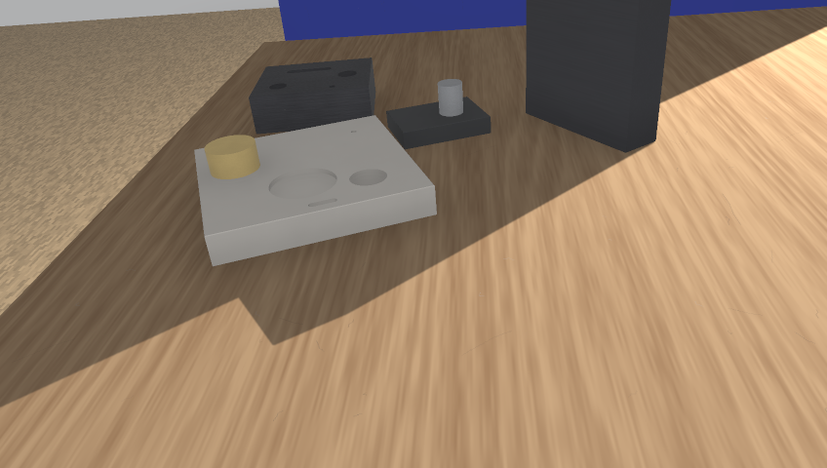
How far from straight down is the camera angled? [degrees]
around 60 degrees
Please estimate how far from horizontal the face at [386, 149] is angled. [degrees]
around 0 degrees
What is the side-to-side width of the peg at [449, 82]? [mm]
around 22 mm
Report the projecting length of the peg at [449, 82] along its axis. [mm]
around 27 mm
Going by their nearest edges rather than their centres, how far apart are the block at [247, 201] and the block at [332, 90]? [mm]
around 38 mm
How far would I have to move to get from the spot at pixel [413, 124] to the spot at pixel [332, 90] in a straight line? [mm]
around 90 mm
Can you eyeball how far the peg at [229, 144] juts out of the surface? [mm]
around 20 mm
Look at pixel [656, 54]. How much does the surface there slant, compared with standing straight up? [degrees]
around 0 degrees
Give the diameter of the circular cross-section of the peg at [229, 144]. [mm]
around 38 mm
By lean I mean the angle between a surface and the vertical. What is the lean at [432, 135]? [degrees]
around 0 degrees
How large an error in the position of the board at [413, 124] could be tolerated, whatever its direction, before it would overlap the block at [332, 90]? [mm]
around 17 mm
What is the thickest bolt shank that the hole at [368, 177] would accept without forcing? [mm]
around 28 mm
